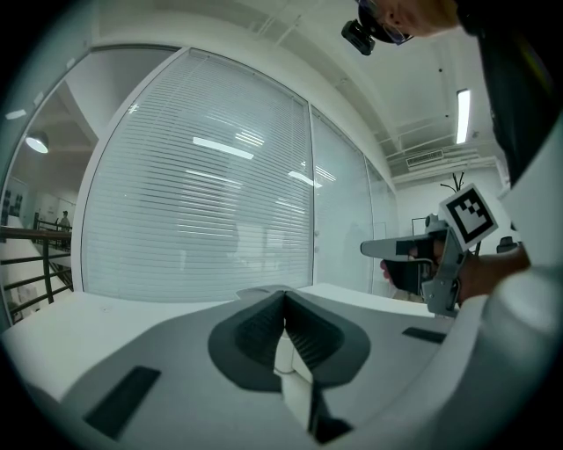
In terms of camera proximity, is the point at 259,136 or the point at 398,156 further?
the point at 398,156

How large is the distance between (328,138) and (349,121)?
3.137 feet

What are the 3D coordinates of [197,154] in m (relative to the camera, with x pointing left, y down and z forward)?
(0.344, -0.288, 0.448)

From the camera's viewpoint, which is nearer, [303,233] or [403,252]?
[403,252]

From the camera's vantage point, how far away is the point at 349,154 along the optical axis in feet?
4.13

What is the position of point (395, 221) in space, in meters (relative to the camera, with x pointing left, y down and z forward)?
(-2.439, -0.086, 2.357)

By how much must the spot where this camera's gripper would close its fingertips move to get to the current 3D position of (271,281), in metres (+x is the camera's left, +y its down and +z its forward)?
(0.059, 0.213, 0.482)

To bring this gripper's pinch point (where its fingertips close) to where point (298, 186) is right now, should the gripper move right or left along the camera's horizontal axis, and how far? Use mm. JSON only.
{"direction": "right", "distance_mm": 87}

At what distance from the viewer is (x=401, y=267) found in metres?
0.16

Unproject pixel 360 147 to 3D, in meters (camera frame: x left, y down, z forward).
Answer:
(-1.048, -1.050, 1.486)

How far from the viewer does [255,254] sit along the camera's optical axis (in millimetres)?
564

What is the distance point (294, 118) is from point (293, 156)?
1.174ft

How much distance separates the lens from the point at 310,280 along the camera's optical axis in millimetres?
729

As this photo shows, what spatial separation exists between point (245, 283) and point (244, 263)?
0.09 metres

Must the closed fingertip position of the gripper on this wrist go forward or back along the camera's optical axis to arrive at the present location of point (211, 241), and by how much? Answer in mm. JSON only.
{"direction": "forward", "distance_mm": 355}

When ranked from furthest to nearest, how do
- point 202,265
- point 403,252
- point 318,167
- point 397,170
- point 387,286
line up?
point 397,170 → point 387,286 → point 318,167 → point 202,265 → point 403,252

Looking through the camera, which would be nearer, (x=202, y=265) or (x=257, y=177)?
(x=202, y=265)

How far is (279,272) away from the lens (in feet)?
2.04

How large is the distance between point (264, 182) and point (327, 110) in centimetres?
129.8

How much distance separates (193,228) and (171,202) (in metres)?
0.12

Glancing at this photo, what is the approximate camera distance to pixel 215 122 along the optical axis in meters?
0.49

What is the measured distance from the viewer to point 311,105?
3.151ft

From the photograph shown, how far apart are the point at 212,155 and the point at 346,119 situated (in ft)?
6.11

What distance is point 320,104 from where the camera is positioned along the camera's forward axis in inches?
42.08

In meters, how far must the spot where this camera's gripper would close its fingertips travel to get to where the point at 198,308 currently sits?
0.43

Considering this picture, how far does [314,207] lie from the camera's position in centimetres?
79.6

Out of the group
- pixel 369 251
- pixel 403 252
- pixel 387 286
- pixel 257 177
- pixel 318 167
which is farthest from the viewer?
pixel 387 286
